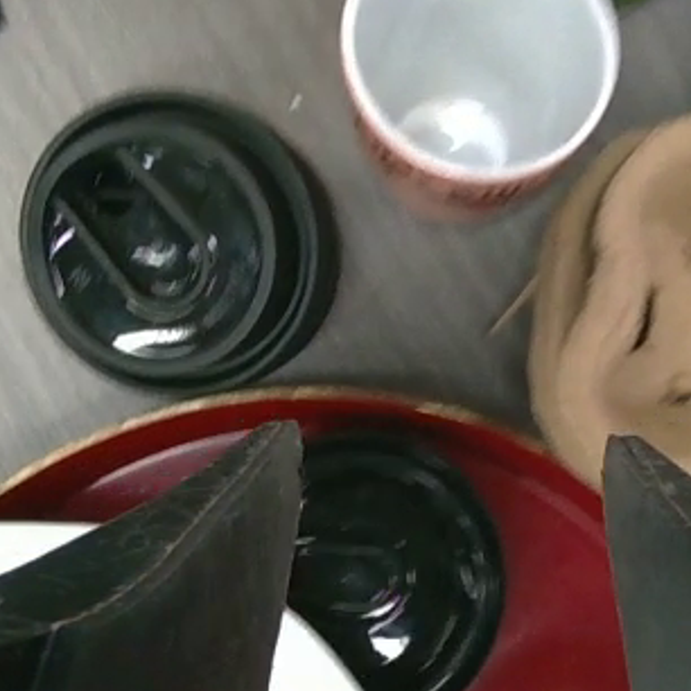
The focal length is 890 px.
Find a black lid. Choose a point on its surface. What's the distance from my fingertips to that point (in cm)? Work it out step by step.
Where the fingertips would meet: at (447, 456), depth ≈ 14.9 cm
Black lid: at (177, 231), depth ≈ 24.2 cm
Forward = object depth - fingertip depth = 24.2 - 14.9 = 9.3 cm
Right of the fingertips ≈ -7.6 cm
Down from the fingertips ≈ -5.0 cm
Straight-line distance = √(forward² + right² + down²) = √(9.3² + (-7.6)² + (-5.0)²) = 13.0 cm
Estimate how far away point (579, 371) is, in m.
0.22
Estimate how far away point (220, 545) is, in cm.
10.2
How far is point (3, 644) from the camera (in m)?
0.06
